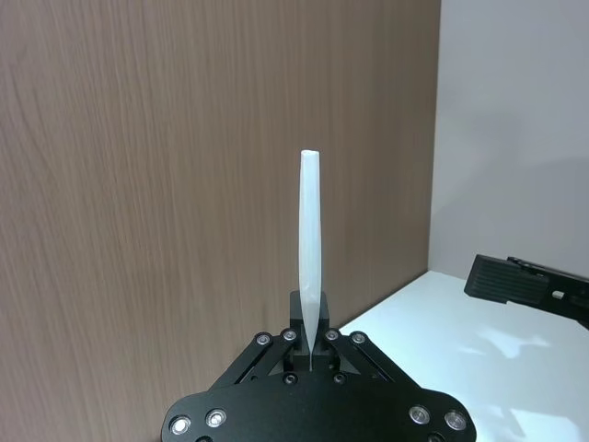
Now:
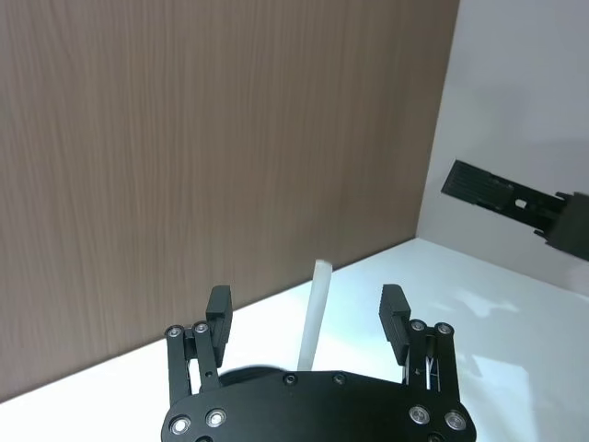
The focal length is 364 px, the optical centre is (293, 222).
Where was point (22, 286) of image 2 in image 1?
[13, 408]
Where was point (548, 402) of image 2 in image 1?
out of view
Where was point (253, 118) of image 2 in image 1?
[246, 185]
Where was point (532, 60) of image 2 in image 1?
[523, 83]
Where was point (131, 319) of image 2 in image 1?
[137, 416]
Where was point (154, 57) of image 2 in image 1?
[135, 144]
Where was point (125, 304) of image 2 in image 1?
[130, 401]
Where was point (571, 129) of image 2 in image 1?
[575, 148]
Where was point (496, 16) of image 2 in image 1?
[479, 44]
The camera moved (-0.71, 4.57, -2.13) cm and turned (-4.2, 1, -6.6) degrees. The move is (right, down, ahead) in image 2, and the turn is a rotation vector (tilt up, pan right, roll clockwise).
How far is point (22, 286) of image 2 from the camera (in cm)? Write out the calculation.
Same point in image 1: (13, 408)
Lens distortion: small
With the camera's turn undone = (13, 408) rotated by (4.2, -1, 6.6) degrees = (-6, 345)
Parallax in y = 345 - 286 = 59 px
Pixels from centre = 345 - 222 = 123 px
Depth = (focal length * move down - pixels from centre * move ahead) / parallax = (364 * 4.57 - 123 * (-2.13)) / 59 = (1663.48 - (-261.99)) / 59 = 1925.47 / 59 = 32.6 cm
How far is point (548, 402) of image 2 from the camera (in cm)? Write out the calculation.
Same point in image 1: out of view, so can't triangulate
Depth ≈ 40.2 cm
